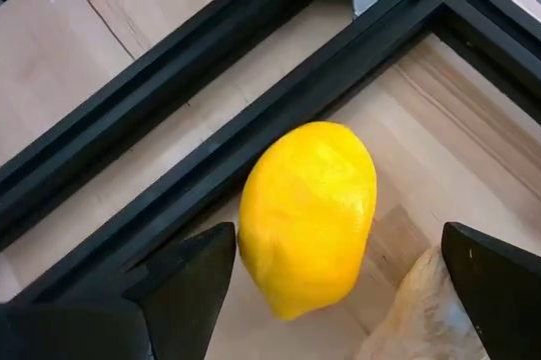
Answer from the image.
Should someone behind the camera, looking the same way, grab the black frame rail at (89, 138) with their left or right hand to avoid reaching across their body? left
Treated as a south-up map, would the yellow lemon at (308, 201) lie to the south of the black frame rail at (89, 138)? no
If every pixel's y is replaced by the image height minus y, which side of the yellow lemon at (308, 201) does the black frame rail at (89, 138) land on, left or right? left
